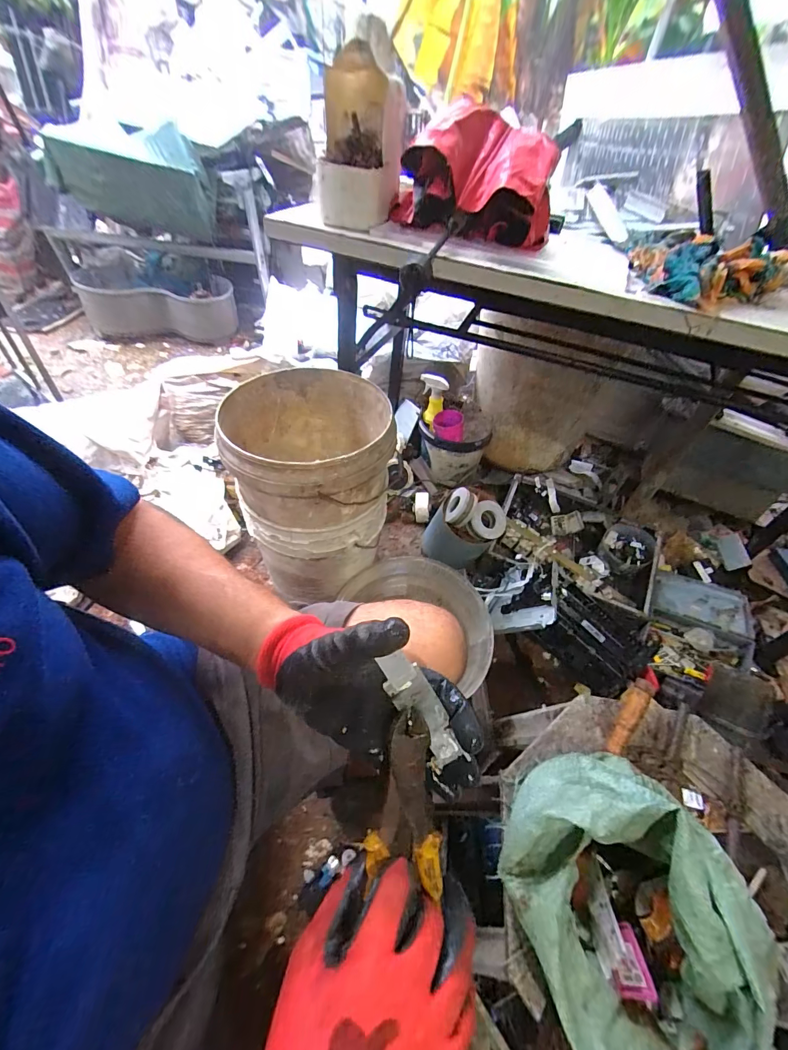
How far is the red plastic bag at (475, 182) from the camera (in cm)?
67.5
